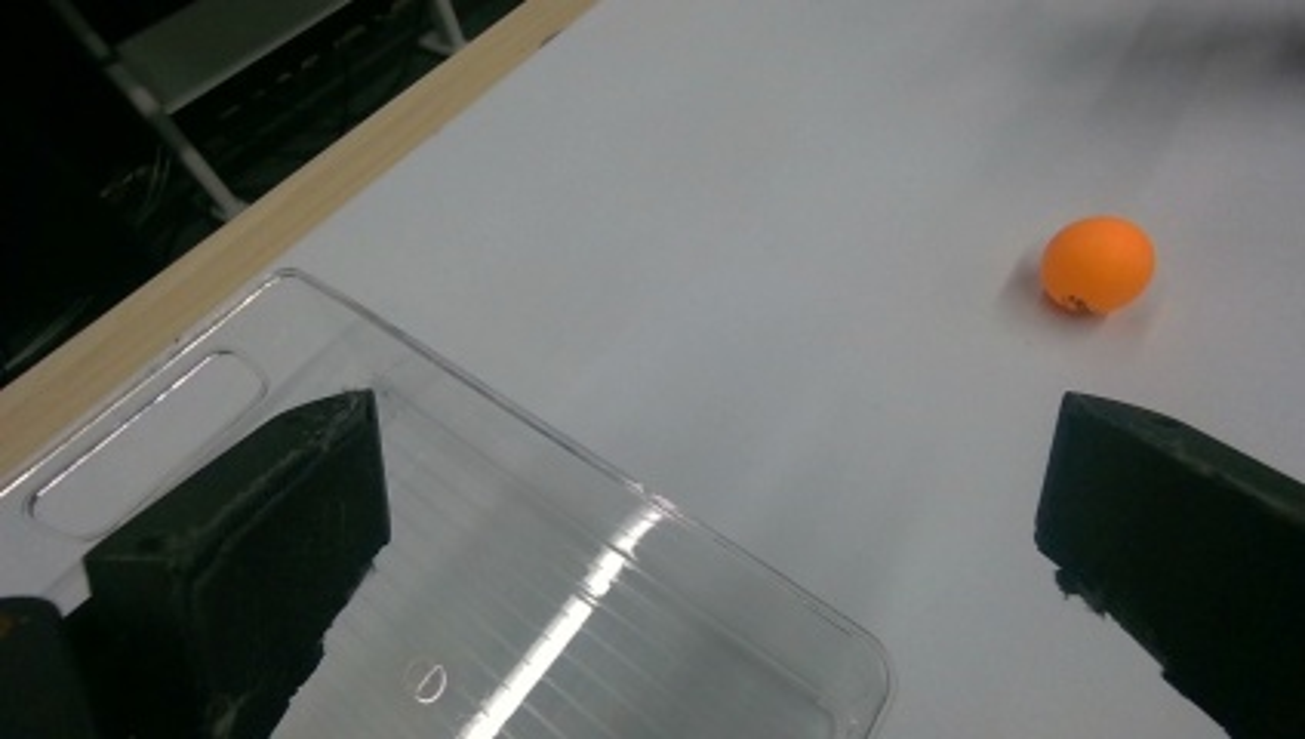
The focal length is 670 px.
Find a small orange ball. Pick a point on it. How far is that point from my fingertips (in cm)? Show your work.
Where the fingertips would meet: at (709, 414), depth ~ 11.4 cm
Small orange ball: at (1100, 257), depth ~ 26.5 cm
Ahead = object depth - fingertip depth = 26.5 - 11.4 = 15.1 cm
Right of the fingertips ~ 16.9 cm
Down from the fingertips ~ -5.3 cm
Distance = sqrt(ahead**2 + right**2 + down**2) = sqrt(15.1**2 + 16.9**2 + (-5.3)**2) = 23.3 cm
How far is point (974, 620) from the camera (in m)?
0.228
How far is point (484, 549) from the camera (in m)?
0.267
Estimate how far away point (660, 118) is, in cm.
41.9
